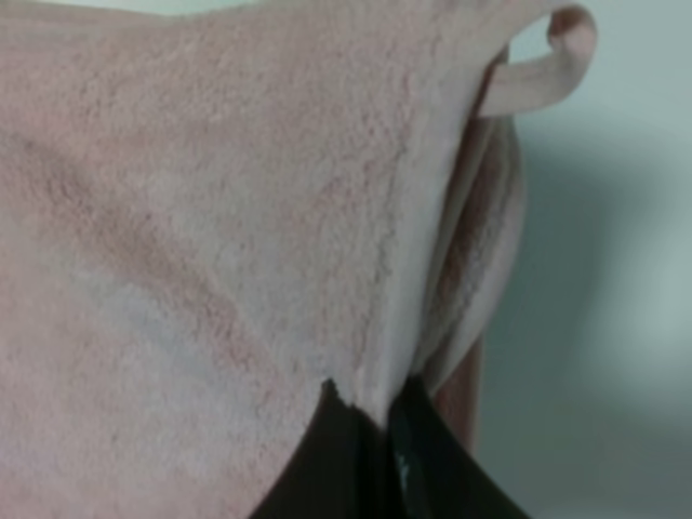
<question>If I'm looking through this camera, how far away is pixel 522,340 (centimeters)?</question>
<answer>approximately 22cm</answer>
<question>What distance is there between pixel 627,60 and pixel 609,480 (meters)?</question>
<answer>approximately 0.14m</answer>
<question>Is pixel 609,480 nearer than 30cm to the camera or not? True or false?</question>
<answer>true</answer>
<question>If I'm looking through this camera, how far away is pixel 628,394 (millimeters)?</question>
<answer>approximately 226mm</answer>
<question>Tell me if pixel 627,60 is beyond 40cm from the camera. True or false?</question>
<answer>false</answer>
